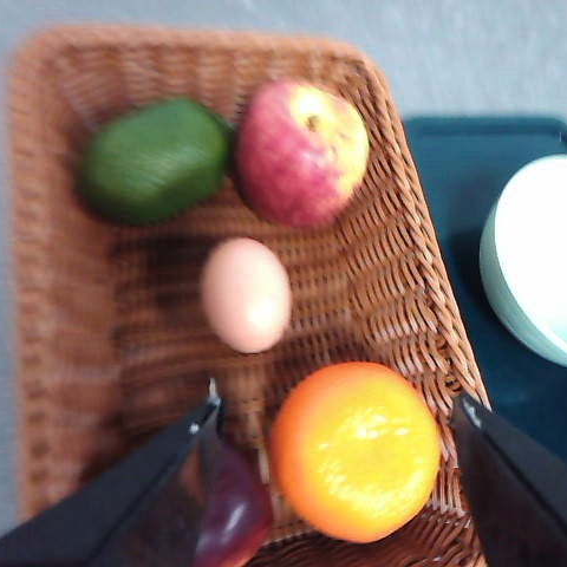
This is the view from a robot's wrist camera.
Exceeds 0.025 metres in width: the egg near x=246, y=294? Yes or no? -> yes
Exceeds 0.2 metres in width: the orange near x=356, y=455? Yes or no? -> no
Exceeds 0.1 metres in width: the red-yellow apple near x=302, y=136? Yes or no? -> no
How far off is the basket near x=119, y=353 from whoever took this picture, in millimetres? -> 269 millimetres
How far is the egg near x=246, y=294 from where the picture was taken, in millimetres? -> 264 millimetres
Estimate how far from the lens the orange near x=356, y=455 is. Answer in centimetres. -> 22.9 centimetres
